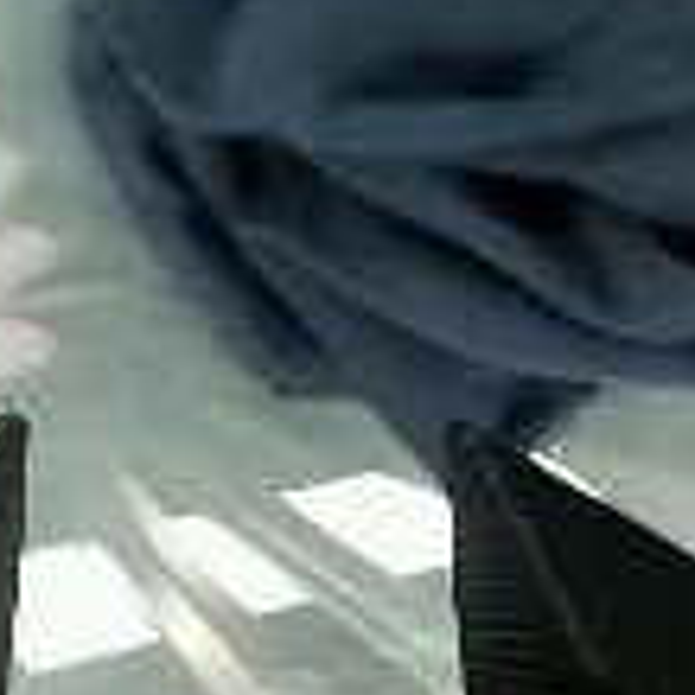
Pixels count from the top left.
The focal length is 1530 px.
The z-distance from the camera to the surface at column 283, row 137 is 31 cm.
From the lens, the surface at column 105, row 251 is about 31 cm away.
The camera sees the surface at column 353, row 538 at a depth of 37 cm.
The 3D distance between the surface at column 105, row 251 and the surface at column 283, row 283 comes to 4 cm.
Looking at the surface at column 417, row 551 and the surface at column 302, row 92, the camera sits closer to the surface at column 302, row 92.
